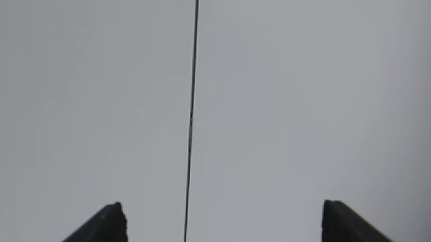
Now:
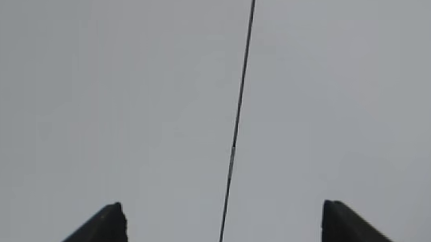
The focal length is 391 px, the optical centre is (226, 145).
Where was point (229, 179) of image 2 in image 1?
[191, 148]
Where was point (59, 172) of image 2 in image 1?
[27, 155]
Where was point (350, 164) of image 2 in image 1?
[298, 125]
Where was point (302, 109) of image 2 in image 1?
[252, 78]
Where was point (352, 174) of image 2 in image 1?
[300, 134]
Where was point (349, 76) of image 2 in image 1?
[291, 45]
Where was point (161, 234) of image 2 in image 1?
[132, 205]
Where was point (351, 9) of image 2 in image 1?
out of view
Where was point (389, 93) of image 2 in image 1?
[327, 58]
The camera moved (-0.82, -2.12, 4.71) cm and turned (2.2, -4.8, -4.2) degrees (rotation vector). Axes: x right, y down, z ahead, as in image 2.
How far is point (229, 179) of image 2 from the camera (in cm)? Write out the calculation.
Match in image 1: (191, 148)
Lens distortion: small
Corrected for the turn = (191, 148) rotated by (-2.2, 4.8, 4.2) degrees = (223, 162)
Parallax in y = 162 - 179 = -17 px
Pixels from centre = 162 - 145 = 17 px
Depth = (focal length × move down - pixels from centre × move ahead) / parallax = (391 × (-2.12) - 17 × 4.71) / (-17) = (-828.92 - 80.07) / (-17) = -908.99 / (-17) = 53.5 cm
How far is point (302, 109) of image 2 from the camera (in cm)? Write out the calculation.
Match in image 1: (252, 78)
Lens distortion: small
Corrected for the turn = (252, 78) rotated by (-2.2, 4.8, 4.2) degrees = (289, 96)
Parallax in x = 289 - 302 = -13 px
Pixels from centre = 289 - 226 = 63 px
Depth = (focal length × move right - pixels from centre × move ahead) / parallax = (391 × (-0.82) - 63 × 4.71) / (-13) = (-320.62 - 296.73) / (-13) = -617.35 / (-13) = 47.5 cm
